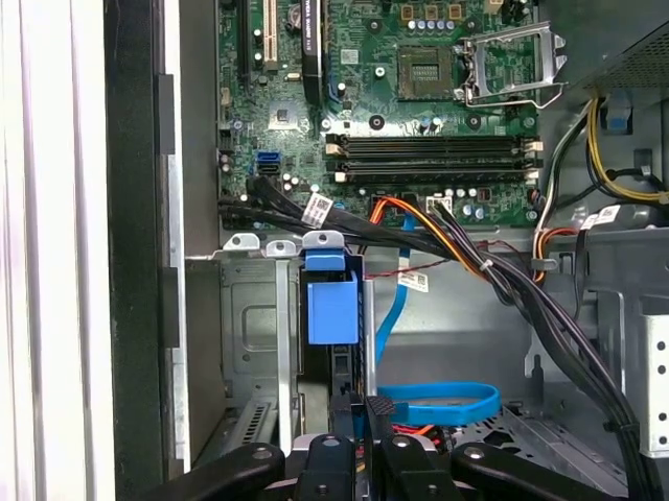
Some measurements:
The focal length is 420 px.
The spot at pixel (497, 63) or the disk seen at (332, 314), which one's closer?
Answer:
the disk seen at (332, 314)
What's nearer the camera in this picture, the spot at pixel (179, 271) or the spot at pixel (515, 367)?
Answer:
the spot at pixel (179, 271)
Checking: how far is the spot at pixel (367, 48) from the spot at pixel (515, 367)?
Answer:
0.281 m
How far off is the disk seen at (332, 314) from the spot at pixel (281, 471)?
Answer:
0.083 m
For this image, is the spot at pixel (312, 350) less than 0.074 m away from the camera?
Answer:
no
